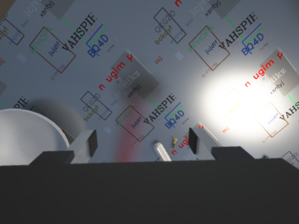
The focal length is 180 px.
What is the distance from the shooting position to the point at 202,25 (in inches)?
10.79

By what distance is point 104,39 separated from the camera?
27.1 cm

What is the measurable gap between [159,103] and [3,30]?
0.860ft

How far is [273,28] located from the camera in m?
0.281

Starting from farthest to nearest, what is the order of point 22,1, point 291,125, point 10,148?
point 291,125 > point 10,148 > point 22,1

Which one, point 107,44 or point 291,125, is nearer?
point 107,44

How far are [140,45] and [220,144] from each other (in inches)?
8.93

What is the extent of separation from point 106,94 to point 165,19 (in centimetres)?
15.0

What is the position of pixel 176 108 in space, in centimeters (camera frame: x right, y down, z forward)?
(4.6, -0.6, 30.5)

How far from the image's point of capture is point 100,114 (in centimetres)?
30.0

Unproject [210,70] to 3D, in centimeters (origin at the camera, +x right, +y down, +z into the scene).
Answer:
(10.1, -7.0, 29.2)

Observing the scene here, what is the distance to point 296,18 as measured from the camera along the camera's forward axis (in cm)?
28.0

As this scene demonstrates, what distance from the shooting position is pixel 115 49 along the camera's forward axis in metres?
0.275

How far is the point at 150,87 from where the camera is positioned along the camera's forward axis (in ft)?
0.963

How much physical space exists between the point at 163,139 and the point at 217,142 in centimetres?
10.1

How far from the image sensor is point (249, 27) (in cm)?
27.9

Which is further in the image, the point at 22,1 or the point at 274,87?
the point at 274,87

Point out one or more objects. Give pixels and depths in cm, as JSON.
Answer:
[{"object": "bolt", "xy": [174, 139], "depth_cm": 31.3}, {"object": "bowl", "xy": [23, 137], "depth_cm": 29.8}]
